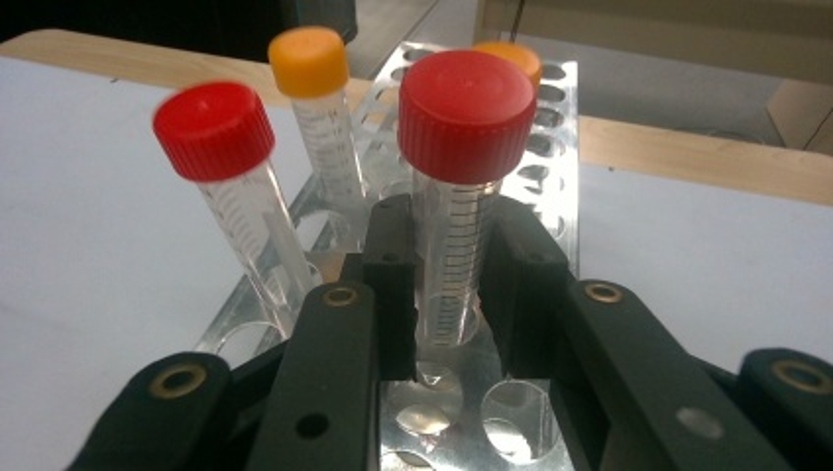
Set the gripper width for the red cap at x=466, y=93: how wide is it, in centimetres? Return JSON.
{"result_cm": 1.8}
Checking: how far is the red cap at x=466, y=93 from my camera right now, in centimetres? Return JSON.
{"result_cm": 5.8}
